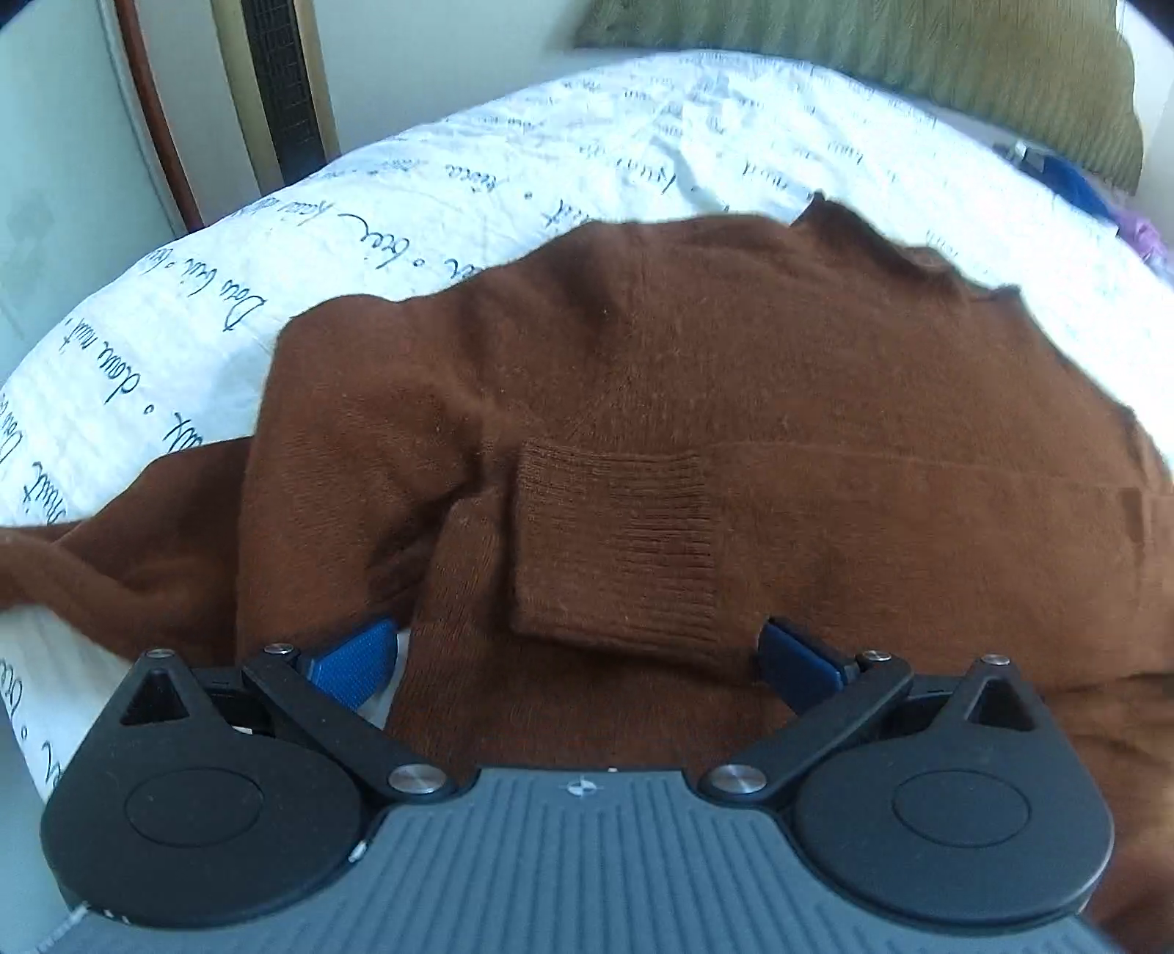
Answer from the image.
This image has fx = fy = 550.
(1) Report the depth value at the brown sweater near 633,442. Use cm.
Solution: 19.1
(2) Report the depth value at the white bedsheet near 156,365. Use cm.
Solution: 20.4
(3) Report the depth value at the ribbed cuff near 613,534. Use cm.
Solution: 17.0
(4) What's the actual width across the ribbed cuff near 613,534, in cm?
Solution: 6.2
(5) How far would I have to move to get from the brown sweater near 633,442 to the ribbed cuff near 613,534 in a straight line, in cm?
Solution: 3.8
